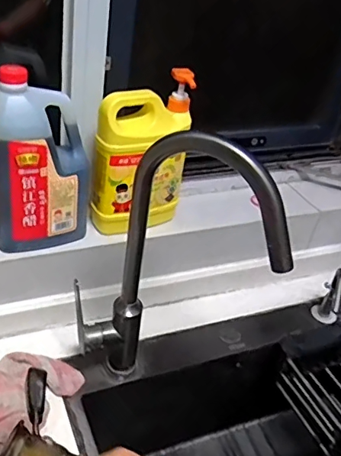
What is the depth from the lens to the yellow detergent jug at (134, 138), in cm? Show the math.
Opposite edges: (173, 68), (155, 226)
Real size parallel to the image plane: about 24.0 cm
Apparent size = sqrt((173 - 155)^2 + (226 - 68)^2) = 159 px
Focal length: about 490 px
Distance = focal length * real size / apparent size = 490 * 24.0 / 159 = 74.0 cm
